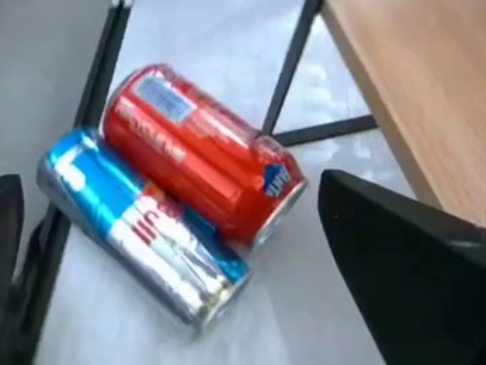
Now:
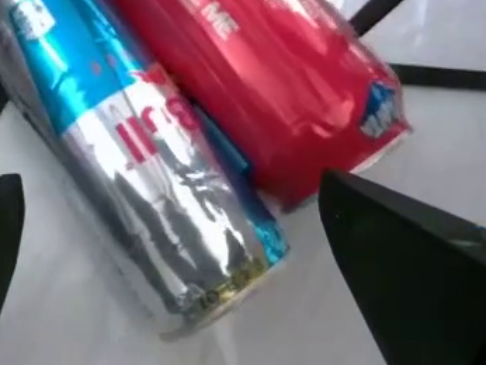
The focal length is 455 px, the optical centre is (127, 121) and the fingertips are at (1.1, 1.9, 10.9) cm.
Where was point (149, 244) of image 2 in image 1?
[168, 289]
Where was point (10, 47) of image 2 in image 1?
[65, 194]
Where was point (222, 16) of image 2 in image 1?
[177, 146]
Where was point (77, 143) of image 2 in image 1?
[115, 241]
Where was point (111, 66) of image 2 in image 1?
[123, 192]
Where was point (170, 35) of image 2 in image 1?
[154, 162]
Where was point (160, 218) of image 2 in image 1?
[171, 272]
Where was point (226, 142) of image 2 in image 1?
[200, 217]
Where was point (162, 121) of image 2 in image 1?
[157, 216]
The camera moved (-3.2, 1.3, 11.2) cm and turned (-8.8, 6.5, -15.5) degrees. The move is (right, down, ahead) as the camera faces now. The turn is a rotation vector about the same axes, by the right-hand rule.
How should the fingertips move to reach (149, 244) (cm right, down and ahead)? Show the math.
Same point in image 1: (168, 289)
Lens distortion: small
Without the rotation = (168, 289) rotated by (8.8, -6.5, 15.5) degrees = (81, 212)
Disparity in x = 81 - 149 = -68 px
Pixels from centre = 81 - 127 = -46 px
Depth = (focal length * move right - pixels from centre * move ahead) / disparity = (455 * (-3.2) - (-46) * 11.2) / (-68) = (-1456 - (-515.2)) / (-68) = -940.8 / (-68) = 13.8 cm
Right of the camera = (x - centre x) * depth / focal length = (149 - 127) * 13.8 / 455 = 0.7 cm
Down from the camera = (y - centre y) * depth / focal length = (244 - 121) * 13.8 / 455 = 3.7 cm
Offset = (right, down, depth) - fingertips = (0.7, 3.7, 13.8) - (1.1, 1.9, 10.9) = (-0.4, 1.8, 2.9) cm
Between the fingers? no
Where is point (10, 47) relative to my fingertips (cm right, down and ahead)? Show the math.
Same point in image 1: (65, 194)
Lens distortion: small
Without the rotation = (65, 194) rotated by (8.8, -6.5, 15.5) degrees = (5, 99)
Disparity in y = 99 - 47 = 52 px
Pixels from centre = 99 - 121 = -22 px
Depth = (focal length * move down - pixels from centre * move ahead) / disparity = (455 * 1.3 - (-22) * 11.2) / 52 = (591.5 - (-246.4)) / 52 = 837.9 / 52 = 16.1 cm
Right of the camera = (x - centre x) * depth / focal length = (10 - 127) * 16.1 / 455 = -4.1 cm
Down from the camera = (y - centre y) * depth / focal length = (47 - 121) * 16.1 / 455 = -2.6 cm
Offset = (right, down, depth) - fingertips = (-4.1, -2.6, 16.1) - (1.1, 1.9, 10.9) = (-5.2, -4.5, 5.2) cm
Between the fingers? no
